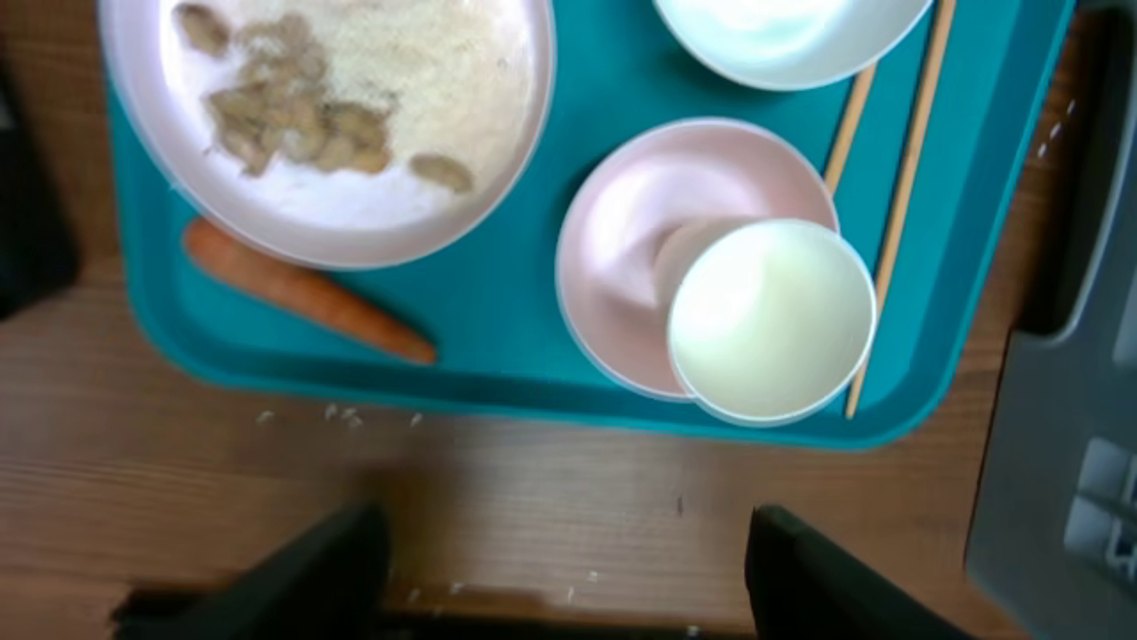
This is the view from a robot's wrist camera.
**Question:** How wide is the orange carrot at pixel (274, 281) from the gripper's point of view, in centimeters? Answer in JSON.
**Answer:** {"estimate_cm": 2.1}

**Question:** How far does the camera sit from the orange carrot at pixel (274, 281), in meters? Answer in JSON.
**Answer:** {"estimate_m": 0.261}

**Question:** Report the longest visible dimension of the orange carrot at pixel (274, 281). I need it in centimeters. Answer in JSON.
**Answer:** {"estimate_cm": 12.4}

